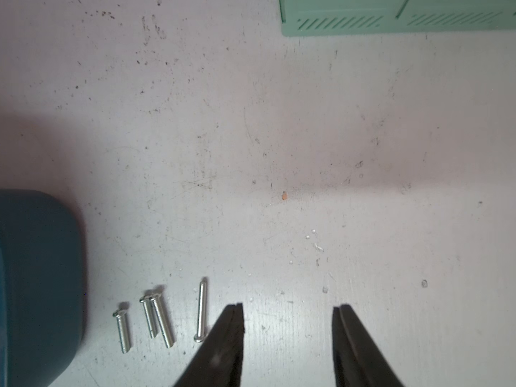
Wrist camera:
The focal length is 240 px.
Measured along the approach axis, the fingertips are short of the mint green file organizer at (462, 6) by 130 mm.
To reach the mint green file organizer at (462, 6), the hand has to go right.
